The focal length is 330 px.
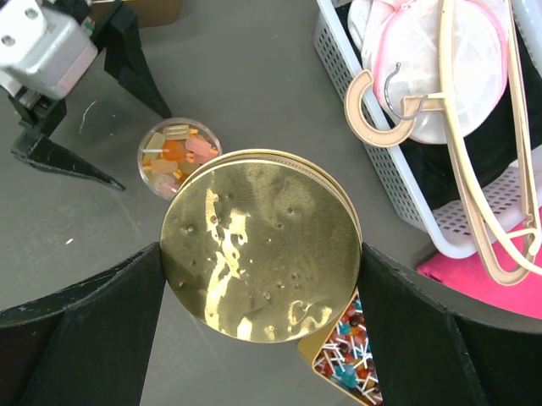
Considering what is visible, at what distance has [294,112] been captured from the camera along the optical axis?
0.420 metres

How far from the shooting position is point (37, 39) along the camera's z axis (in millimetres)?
173

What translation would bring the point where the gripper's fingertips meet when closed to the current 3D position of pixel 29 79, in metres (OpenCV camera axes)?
(-0.127, -0.089, 0.029)

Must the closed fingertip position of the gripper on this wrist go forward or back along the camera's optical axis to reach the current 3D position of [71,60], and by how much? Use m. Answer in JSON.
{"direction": "forward", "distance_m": 0.038}

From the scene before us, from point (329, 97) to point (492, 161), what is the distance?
0.212m

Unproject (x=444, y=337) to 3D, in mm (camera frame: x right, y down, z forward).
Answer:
(39, 30, 74)

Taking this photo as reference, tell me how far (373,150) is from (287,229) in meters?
0.313

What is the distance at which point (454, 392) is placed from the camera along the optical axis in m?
0.071

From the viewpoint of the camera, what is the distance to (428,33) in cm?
34.9

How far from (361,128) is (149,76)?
20.5cm

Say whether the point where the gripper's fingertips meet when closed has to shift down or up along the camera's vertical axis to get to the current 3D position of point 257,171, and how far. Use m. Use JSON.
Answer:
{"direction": "up", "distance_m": 0.033}

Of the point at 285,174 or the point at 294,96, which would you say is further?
the point at 294,96

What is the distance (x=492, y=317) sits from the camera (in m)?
0.074

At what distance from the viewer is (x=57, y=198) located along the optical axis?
0.345 metres

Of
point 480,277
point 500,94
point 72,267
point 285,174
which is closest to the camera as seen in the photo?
point 285,174

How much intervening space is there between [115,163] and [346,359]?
0.361 m

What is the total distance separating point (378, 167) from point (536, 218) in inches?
7.16

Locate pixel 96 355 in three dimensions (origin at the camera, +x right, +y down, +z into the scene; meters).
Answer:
(-0.045, 0.039, 0.086)

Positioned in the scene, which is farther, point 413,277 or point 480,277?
point 480,277

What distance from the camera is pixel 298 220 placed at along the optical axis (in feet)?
0.412

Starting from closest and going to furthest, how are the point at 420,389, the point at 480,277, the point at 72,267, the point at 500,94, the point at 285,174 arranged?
the point at 420,389 < the point at 285,174 < the point at 72,267 < the point at 500,94 < the point at 480,277

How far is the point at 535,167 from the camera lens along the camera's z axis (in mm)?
418

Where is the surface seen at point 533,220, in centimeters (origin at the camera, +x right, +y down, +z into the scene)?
(29.8, 1.6, 37.2)

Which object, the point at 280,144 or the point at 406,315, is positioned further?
the point at 280,144

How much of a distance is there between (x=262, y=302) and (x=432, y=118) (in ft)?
1.025

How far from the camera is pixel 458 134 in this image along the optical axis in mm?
334

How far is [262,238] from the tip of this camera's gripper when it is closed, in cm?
2.1
